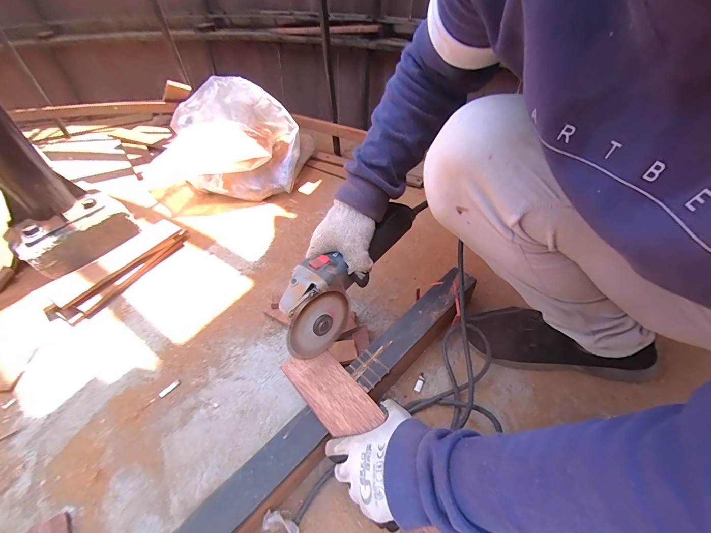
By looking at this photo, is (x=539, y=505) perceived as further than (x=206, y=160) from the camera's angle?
No

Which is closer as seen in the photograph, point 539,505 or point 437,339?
point 539,505

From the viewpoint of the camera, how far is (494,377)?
50.7 centimetres

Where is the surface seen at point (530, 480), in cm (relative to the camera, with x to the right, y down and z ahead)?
(11.5, 14.0, 21.3)

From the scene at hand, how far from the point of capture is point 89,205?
68.4 cm

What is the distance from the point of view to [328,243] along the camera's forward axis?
18.23 inches

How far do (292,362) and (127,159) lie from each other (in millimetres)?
998

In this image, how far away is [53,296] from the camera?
0.63 meters

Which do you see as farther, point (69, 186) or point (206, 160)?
point (206, 160)

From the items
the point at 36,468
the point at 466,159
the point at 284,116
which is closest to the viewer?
the point at 466,159

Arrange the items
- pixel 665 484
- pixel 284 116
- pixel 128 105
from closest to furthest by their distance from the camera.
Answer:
pixel 665 484
pixel 284 116
pixel 128 105

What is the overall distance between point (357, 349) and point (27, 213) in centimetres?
72.0

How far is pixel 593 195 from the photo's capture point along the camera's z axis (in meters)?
0.21

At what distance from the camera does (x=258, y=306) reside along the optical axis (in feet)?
2.06

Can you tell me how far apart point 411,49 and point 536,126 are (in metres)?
0.26

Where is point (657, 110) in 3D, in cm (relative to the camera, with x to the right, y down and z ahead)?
(16.4, -8.5, 17.6)

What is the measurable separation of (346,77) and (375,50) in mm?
179

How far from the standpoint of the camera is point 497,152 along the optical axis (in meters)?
0.27

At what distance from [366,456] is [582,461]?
0.21 meters

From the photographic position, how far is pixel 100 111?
3.653ft

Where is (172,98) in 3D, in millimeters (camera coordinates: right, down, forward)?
(-584, -537, 1038)

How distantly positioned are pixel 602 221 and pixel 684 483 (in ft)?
0.46

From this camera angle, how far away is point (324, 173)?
93.1 centimetres
